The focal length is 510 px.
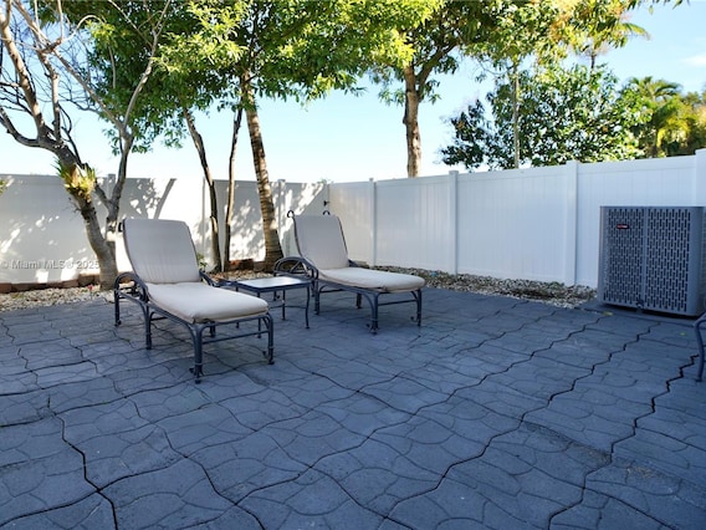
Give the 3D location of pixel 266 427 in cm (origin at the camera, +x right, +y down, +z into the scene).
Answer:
(-52, 97, 305)

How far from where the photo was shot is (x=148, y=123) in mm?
8935

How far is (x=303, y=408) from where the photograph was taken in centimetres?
334

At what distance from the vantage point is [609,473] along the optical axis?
8.43ft

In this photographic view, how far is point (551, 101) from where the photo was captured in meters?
16.3

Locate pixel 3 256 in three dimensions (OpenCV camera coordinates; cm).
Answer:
(-535, -12, 765)

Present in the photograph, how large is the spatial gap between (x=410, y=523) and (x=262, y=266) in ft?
29.0

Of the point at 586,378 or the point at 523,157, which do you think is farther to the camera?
the point at 523,157

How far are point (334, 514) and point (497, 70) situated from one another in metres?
14.9

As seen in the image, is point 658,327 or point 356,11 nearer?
point 658,327

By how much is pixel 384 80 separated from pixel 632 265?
9.77m

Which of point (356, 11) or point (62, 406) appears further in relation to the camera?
point (356, 11)

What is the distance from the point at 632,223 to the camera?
6259 millimetres

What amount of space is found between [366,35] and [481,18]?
3.14 meters

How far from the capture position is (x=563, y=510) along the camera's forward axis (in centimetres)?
224

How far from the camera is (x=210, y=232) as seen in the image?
10.00m

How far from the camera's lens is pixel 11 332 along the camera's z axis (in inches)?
210

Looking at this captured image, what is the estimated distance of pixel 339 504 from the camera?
226 cm

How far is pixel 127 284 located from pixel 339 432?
674 cm

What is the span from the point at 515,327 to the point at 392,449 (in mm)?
3313

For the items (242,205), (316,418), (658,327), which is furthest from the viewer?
(242,205)

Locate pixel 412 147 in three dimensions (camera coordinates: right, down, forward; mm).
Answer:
(1424, -2849, 12447)

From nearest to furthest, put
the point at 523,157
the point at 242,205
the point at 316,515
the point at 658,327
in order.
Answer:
1. the point at 316,515
2. the point at 658,327
3. the point at 242,205
4. the point at 523,157
